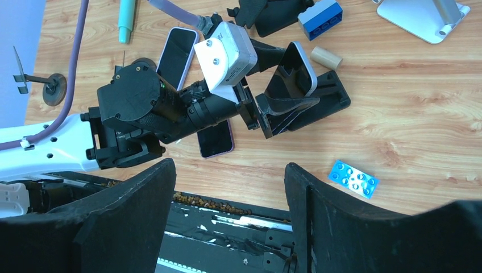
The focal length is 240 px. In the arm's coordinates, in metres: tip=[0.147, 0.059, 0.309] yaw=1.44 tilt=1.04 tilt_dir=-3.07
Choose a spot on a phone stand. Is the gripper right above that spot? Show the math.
Phone stand: at (429, 18)
Where the gripper would land: (293, 166)
Error right in the picture: about 0.217 m
Error up in the picture: about 0.225 m
Picture right, in the arm's axes = (cos(yaw), sin(yaw)) = (cos(1.44), sin(1.44)) = (0.130, 0.991)
Picture up, in the arm's axes = (-sin(yaw), cos(yaw)) = (-0.991, 0.130)
Move = error right * picture right + error up * picture up = 0.217 * (0.130, 0.991) + 0.225 * (-0.991, 0.130) = (-0.195, 0.244) m
Goal = tip + move = (0.147, 0.059) + (-0.195, 0.244) = (-0.048, 0.303) m
Length of the move = sqrt((-0.195)^2 + 0.244^2) = 0.312 m
Lined up (within 0.02 m)? 0.312 >= 0.02, so no
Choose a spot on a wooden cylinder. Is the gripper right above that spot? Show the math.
Wooden cylinder: at (323, 57)
Where the gripper would land: (293, 166)
Error right in the picture: about 0.061 m
Error up in the picture: about 0.182 m
Picture right, in the arm's axes = (cos(yaw), sin(yaw)) = (cos(1.44), sin(1.44)) = (0.130, 0.991)
Picture up, in the arm's axes = (-sin(yaw), cos(yaw)) = (-0.991, 0.130)
Move = error right * picture right + error up * picture up = 0.061 * (0.130, 0.991) + 0.182 * (-0.991, 0.130) = (-0.172, 0.084) m
Goal = tip + move = (0.147, 0.059) + (-0.172, 0.084) = (-0.025, 0.143) m
Length of the move = sqrt((-0.172)^2 + 0.084^2) = 0.191 m
Lined up (within 0.02 m)? 0.191 >= 0.02, so no
